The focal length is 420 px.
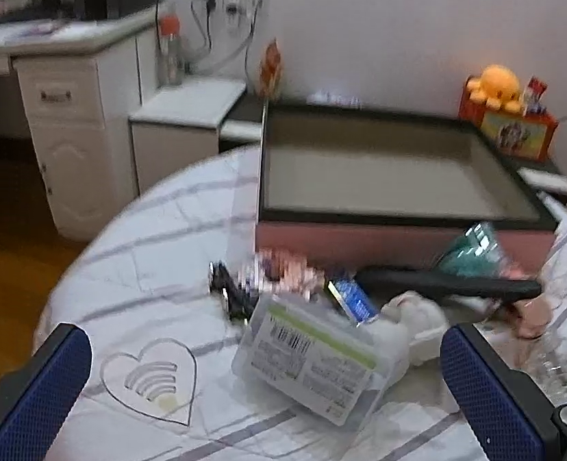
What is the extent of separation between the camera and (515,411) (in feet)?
0.239

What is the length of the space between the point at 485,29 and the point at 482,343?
1.524 metres

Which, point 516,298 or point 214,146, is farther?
point 214,146

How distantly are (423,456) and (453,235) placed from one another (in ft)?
0.606

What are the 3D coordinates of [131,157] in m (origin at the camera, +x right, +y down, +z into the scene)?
(-0.506, -0.241, 1.324)

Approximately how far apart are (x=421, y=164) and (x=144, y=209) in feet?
1.104

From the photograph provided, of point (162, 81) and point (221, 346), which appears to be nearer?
point (221, 346)

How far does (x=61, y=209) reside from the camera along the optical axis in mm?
1333

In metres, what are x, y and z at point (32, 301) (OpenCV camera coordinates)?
(-0.793, 0.238, 1.161)

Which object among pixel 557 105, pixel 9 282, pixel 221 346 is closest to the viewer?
pixel 221 346

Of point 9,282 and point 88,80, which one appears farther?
point 9,282

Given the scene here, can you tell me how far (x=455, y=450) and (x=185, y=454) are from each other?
164 mm

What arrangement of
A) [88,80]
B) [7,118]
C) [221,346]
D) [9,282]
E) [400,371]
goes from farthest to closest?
[7,118]
[9,282]
[88,80]
[221,346]
[400,371]

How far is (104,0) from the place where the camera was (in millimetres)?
1068

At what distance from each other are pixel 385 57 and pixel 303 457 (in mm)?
1427

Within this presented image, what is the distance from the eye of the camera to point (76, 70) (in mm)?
1007

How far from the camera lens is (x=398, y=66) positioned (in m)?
1.396

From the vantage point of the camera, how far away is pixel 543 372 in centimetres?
26.9

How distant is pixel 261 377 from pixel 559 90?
1.653 m

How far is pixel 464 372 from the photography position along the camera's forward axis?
97 millimetres

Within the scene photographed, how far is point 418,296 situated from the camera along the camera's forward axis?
28.3cm

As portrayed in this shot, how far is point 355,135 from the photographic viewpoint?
0.527 meters

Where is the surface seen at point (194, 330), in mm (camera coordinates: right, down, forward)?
(-63, 71, 289)
